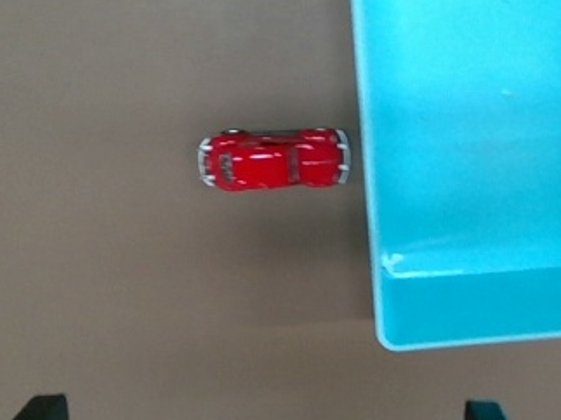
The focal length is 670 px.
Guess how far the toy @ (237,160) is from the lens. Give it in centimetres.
Roughly 50.8 centimetres.

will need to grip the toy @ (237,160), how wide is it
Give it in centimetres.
My estimate is 4.3 centimetres.

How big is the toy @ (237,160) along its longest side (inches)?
Around 4.6 inches long.

